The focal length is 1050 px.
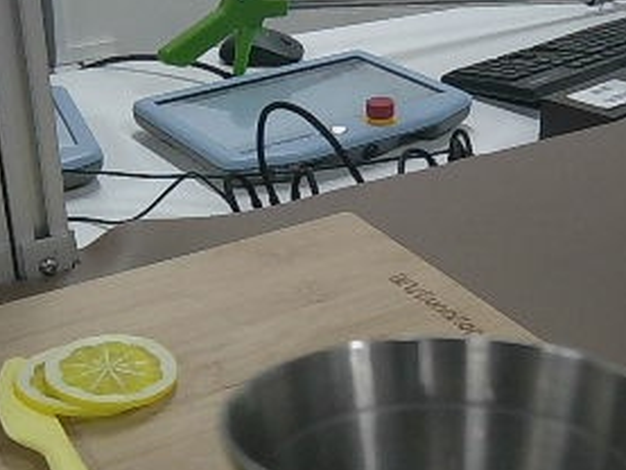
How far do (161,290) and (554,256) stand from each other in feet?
0.753

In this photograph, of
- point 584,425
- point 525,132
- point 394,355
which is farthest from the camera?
point 525,132

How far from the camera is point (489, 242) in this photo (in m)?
0.628

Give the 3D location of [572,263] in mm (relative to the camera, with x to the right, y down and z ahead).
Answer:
(150, 16, 602)

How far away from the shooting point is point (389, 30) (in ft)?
4.617

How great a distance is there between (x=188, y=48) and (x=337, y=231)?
619 millimetres

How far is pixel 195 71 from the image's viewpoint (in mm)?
1269

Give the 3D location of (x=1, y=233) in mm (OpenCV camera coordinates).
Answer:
(-166, -1, 568)

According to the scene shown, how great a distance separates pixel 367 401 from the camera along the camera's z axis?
9.31 inches

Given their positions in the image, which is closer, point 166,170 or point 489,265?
point 489,265

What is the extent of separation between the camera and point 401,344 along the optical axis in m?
0.243

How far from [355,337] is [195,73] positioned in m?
0.811

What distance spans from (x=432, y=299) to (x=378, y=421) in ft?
0.992

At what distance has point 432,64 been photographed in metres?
1.268

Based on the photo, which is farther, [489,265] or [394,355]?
[489,265]

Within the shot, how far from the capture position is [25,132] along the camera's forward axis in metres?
0.554

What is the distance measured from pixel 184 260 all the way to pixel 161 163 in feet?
1.474

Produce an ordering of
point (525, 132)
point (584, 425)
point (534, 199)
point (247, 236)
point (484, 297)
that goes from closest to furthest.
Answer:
point (584, 425) < point (484, 297) < point (247, 236) < point (534, 199) < point (525, 132)

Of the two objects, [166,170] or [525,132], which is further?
[525,132]

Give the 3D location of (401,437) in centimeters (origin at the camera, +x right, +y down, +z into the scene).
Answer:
(2.0, 4.5, 23.3)

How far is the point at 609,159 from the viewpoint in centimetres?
74.2

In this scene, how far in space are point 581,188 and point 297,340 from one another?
284 mm

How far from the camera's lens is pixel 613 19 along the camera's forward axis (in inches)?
56.29
